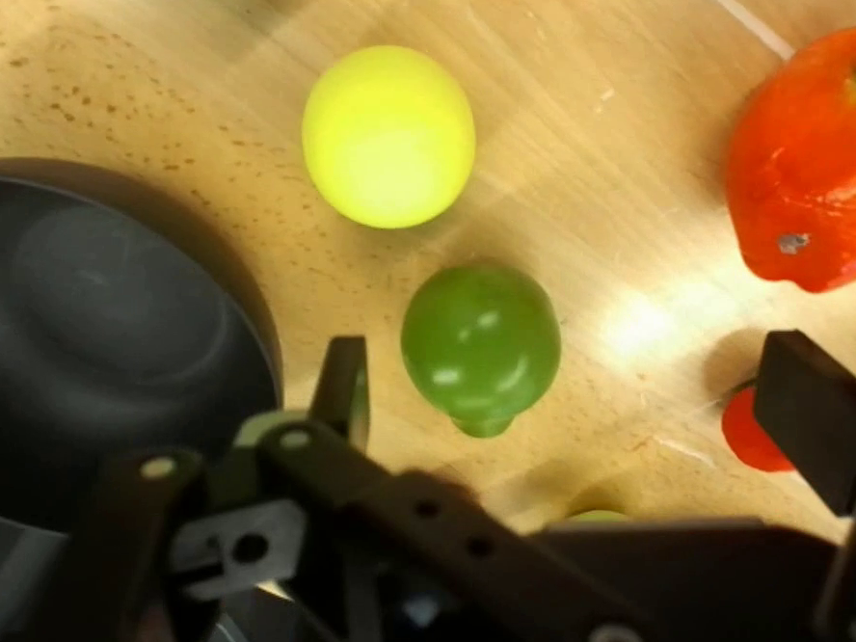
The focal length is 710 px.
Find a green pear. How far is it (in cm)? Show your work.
Position in the image: (481, 348)
Endpoints: (424, 283), (539, 398)
Size in pixels = √((539 - 424)² + (398 - 283)²) = 163 px
Actual size ≈ 6.2 cm
Distance = focal length × actual size / size in pixels = 710 × 6.2 / 163 = 27.0 cm
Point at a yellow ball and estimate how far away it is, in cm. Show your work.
Position in the image: (390, 138)
Endpoints: (388, 45), (388, 228)
Size in pixels = 228 - 45 = 183 px
Actual size ≈ 5.4 cm
Distance = focal length × actual size / size in pixels = 710 × 5.4 / 183 = 21.0 cm
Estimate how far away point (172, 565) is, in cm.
8.6
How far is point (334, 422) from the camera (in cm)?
12.4
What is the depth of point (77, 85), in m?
0.262
